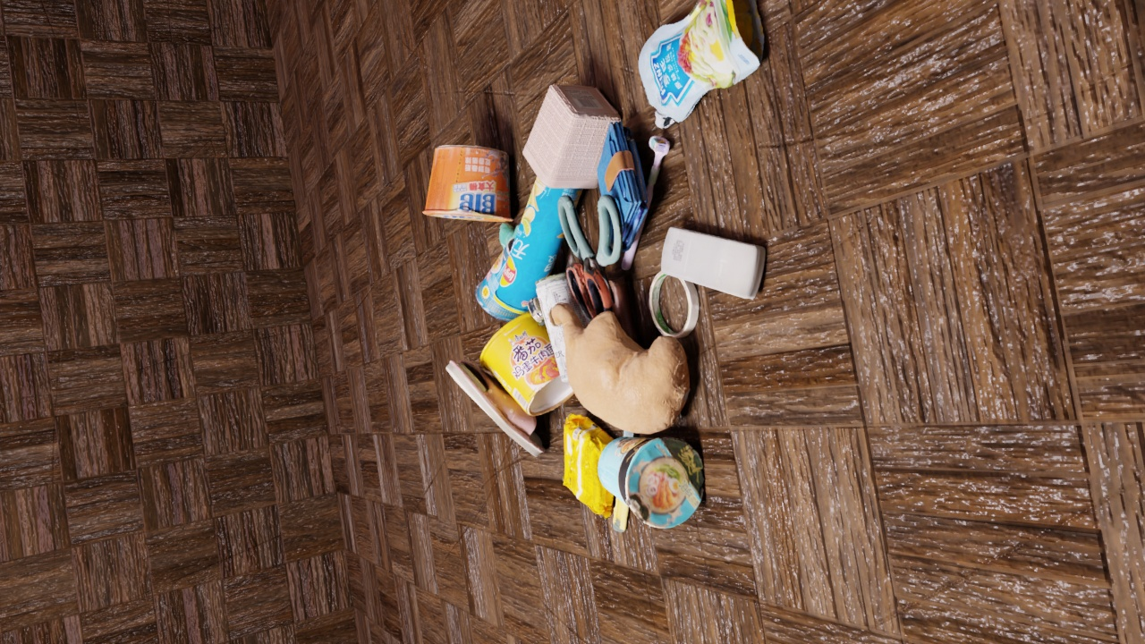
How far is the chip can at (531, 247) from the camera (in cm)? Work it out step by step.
Edge pixels: (555, 188), (507, 310)
Actual size across the view ≈ 19.1 cm
Apparent size = sqrt((555 - 507)^2 + (310 - 188)^2) = 131 px
Focal length ≈ 820 px
Depth = focal length * actual size / apparent size = 820 * 19.1 / 131 = 119.6 cm
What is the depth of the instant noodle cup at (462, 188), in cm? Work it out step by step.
Edge pixels: (428, 184), (509, 184)
Actual size across the view ≈ 13.4 cm
Apparent size = 509 - 428 = 81 px
Depth = focal length * actual size / apparent size = 820 * 13.4 / 81 = 135.7 cm
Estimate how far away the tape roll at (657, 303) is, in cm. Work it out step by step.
Edge pixels: (664, 273), (664, 336)
Actual size across the view ≈ 7.8 cm
Apparent size = 336 - 273 = 63 px
Depth = focal length * actual size / apparent size = 820 * 7.8 / 63 = 101.5 cm
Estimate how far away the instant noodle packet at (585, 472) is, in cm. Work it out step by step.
Edge pixels: (589, 417), (589, 508)
Actual size across the view ≈ 13.3 cm
Apparent size = 508 - 417 = 91 px
Depth = focal length * actual size / apparent size = 820 * 13.3 / 91 = 119.8 cm
